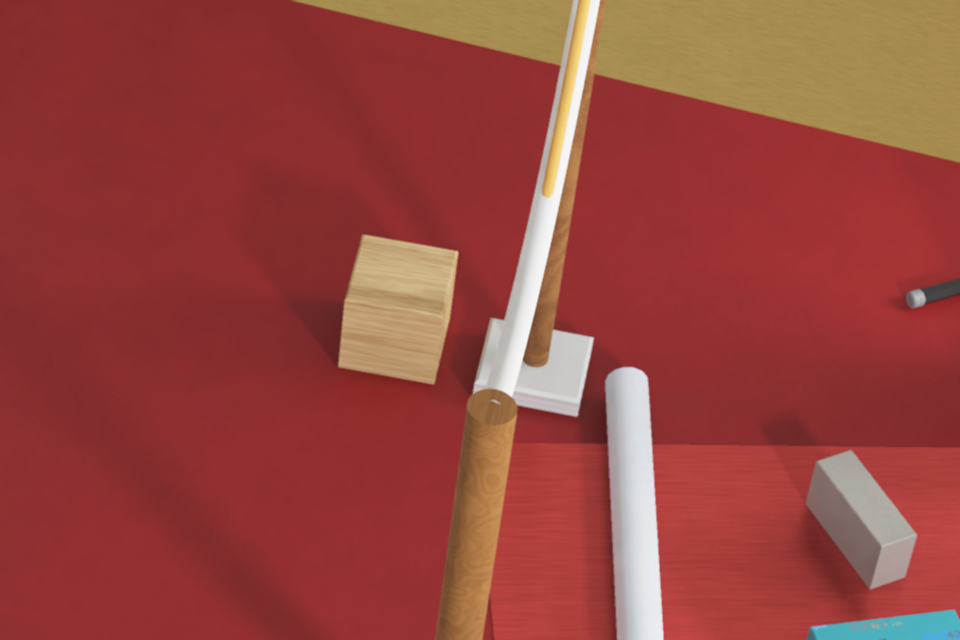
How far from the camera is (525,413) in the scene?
6.211ft

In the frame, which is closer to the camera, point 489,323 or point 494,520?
point 494,520

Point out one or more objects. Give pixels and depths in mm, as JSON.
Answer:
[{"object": "block", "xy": [861, 519], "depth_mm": 1808}]

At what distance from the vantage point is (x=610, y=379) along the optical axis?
1.890 meters

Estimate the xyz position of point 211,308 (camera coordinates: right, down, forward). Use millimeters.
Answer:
(-158, -7, 1929)

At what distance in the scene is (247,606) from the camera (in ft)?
5.807

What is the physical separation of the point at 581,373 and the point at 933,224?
0.282 meters

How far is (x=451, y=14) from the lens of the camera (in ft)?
11.723

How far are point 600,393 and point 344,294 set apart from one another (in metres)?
0.166

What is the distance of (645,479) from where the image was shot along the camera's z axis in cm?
183.1

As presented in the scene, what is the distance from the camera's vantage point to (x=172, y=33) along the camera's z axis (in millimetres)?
2103

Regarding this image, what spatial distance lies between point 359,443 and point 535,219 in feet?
0.914

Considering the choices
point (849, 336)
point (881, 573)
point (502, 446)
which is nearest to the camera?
point (502, 446)

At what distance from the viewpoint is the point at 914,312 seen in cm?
198.5

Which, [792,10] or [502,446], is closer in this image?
[502,446]

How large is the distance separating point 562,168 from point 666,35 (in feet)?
6.419

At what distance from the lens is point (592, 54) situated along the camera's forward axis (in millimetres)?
1734

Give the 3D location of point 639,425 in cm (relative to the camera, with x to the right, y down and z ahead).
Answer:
(9.1, 6.0, 185.9)
